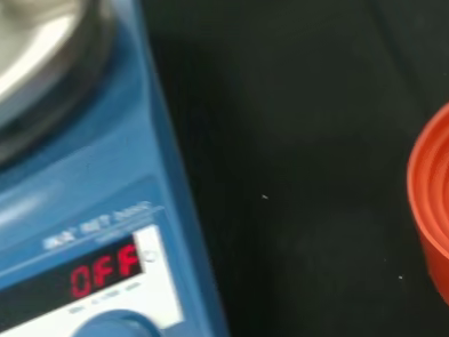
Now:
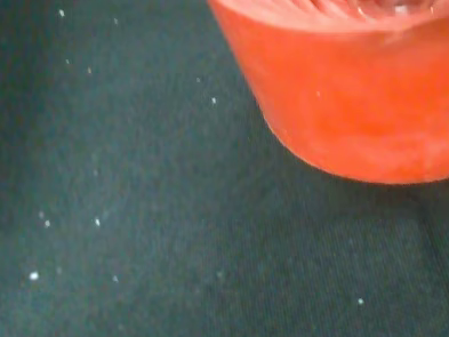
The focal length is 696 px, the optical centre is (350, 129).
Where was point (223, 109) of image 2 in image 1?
[409, 284]
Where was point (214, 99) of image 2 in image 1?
[400, 276]
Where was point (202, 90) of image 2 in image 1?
[390, 269]
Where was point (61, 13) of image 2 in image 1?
[264, 197]
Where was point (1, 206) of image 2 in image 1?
out of view
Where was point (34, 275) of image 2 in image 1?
out of view
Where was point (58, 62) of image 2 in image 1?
[276, 241]
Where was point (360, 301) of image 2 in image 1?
out of view
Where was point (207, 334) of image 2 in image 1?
out of view
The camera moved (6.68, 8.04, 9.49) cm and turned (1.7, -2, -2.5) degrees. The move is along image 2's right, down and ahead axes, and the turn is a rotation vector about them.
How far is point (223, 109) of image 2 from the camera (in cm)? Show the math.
In image 1: (409, 284)
Lens distortion: small
With the camera's turn undone = (409, 284) rotated by (-1.7, 2, 2.5) degrees = (427, 309)
Shift in x = 427 - 223 = 204 px
Pixels from centre = 427 - 350 = 77 px
Depth = (focal length × move right - pixels from centre × move ahead) / shift = (696 × 6.68 - 77 × 9.49) / 204 = (4649.28 - 730.73) / 204 = 3918.55 / 204 = 19.2 cm
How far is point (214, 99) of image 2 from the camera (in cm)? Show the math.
In image 1: (400, 276)
Lens distortion: small
With the camera's turn undone = (400, 276) rotated by (-1.7, 2, 2.5) degrees = (418, 301)
Shift in x = 418 - 214 = 204 px
Pixels from centre = 418 - 350 = 68 px
Depth = (focal length × move right - pixels from centre × move ahead) / shift = (696 × 6.68 - 68 × 9.49) / 204 = (4649.28 - 645.32) / 204 = 4003.96 / 204 = 19.6 cm
